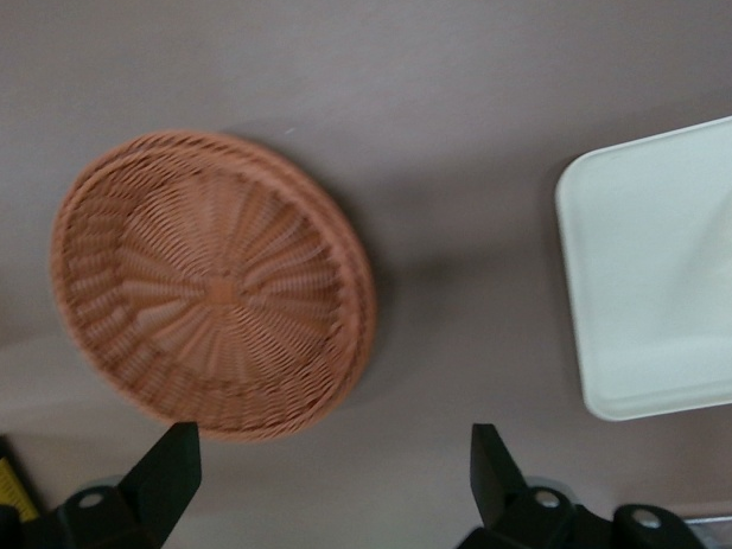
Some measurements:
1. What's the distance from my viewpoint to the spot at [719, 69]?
34.5 cm.
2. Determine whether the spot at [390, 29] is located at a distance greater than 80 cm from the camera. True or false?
False.
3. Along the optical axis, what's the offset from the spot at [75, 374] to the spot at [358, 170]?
-11.3 cm.
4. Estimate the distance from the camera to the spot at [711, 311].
40.7 cm.
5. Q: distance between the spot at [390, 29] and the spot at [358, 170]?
11.2 cm.
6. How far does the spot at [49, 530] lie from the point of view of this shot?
9.9 cm.
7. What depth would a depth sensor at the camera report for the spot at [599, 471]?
48.1 cm.
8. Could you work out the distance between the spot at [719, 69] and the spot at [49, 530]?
46.6 cm.
